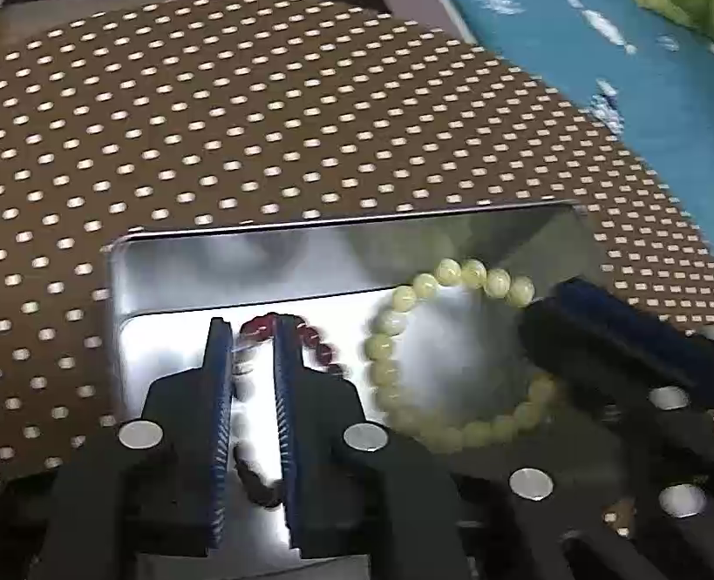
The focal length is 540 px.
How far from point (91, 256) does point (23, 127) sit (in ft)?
0.220

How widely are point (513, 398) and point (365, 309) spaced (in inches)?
2.77

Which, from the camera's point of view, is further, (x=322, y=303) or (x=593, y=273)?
(x=322, y=303)

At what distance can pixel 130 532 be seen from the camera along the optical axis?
0.227 ft

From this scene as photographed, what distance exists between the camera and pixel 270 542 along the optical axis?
0.162 meters

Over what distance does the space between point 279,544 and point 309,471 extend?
100mm

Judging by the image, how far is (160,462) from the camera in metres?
0.079

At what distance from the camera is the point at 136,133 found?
200mm

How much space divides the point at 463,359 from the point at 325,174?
3.71 inches

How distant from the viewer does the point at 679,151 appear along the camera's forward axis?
85.4 cm

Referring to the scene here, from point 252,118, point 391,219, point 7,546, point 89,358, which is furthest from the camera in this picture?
point 252,118

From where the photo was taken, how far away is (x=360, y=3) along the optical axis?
1323 millimetres

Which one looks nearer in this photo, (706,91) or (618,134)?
(618,134)

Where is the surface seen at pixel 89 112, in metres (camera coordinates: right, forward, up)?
(-0.110, 0.194, 0.072)

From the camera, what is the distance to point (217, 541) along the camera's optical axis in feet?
0.242

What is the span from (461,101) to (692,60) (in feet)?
3.898

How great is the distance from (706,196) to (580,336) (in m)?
0.941

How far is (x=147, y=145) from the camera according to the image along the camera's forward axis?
0.198 meters

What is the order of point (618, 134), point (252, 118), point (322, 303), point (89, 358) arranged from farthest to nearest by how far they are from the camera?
point (618, 134)
point (252, 118)
point (322, 303)
point (89, 358)

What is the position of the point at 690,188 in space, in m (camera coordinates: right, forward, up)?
(0.608, 0.823, 0.148)

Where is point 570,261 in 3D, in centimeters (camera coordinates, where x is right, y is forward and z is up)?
(6.9, 16.5, 0.7)

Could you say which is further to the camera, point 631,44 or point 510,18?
point 631,44

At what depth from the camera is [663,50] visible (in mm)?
1004
